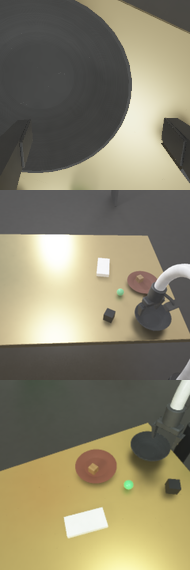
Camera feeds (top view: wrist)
From the camera's viewpoint, the closer of the bowl @ (x=32, y=77) and pixel (x=95, y=188) is the bowl @ (x=32, y=77).
The camera is separated from pixel (x=132, y=35) by twenty-two centimetres.
Pixel (x=132, y=35) and the bowl @ (x=32, y=77) sit about twelve centimetres from each other.
The camera depth at pixel (x=179, y=56) is twenty-four centimetres.
Pixel (x=103, y=128) sits twenty-two centimetres from the camera.
The distance of pixel (x=179, y=56) from pixel (x=103, y=128) is about twelve centimetres.
